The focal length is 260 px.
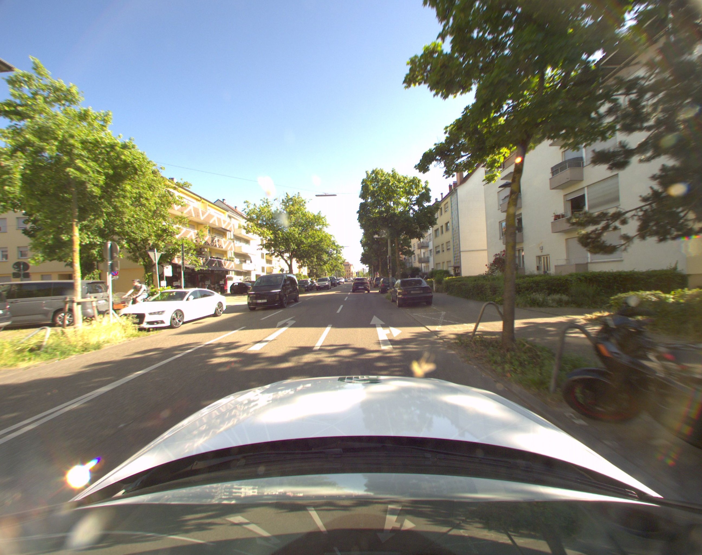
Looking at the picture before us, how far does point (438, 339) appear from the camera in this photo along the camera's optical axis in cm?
634

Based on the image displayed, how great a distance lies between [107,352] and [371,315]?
7.87 meters

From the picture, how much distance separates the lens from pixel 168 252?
22.8 m

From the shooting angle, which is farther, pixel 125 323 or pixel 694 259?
pixel 694 259

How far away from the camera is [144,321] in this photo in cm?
884

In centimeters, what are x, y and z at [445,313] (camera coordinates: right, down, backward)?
(350, 143, -1025)

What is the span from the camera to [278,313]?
11759mm

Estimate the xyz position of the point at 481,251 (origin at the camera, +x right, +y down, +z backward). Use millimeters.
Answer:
(15807, -3006, -33034)

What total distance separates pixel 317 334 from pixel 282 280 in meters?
9.75

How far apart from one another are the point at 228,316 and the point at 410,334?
924cm

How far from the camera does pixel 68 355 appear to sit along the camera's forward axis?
613 centimetres

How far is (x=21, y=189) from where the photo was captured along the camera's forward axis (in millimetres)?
6217

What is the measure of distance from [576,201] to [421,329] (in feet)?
62.9

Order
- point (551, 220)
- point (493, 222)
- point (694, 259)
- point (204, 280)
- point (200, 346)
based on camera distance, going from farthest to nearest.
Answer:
point (204, 280)
point (493, 222)
point (551, 220)
point (694, 259)
point (200, 346)

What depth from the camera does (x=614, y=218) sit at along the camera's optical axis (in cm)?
637

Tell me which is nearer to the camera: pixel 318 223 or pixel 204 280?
pixel 318 223

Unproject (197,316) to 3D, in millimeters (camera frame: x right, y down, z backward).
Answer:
(-6635, 1690, -10993)

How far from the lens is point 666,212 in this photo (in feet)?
19.0

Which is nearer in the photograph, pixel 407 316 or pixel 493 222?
pixel 407 316

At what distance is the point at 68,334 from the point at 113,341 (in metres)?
0.91

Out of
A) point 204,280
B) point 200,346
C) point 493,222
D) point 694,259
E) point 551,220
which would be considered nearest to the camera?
point 200,346

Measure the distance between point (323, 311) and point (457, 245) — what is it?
2737 centimetres

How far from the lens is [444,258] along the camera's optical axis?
131 feet
